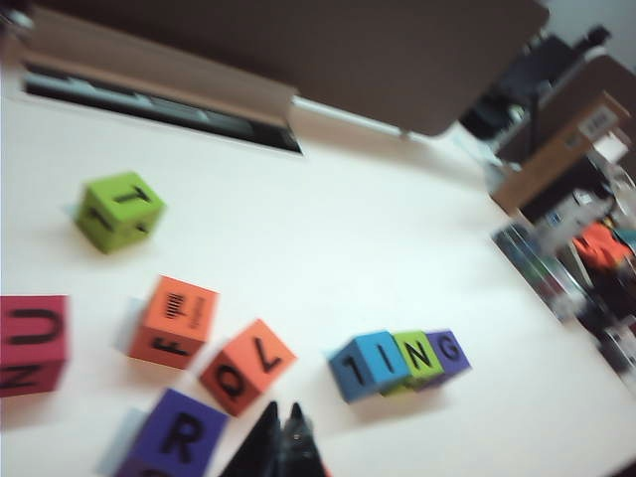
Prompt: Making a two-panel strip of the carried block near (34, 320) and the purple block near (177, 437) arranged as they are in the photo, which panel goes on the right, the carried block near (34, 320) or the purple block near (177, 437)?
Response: the purple block

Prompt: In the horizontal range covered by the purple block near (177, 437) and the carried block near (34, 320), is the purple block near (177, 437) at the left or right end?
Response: right

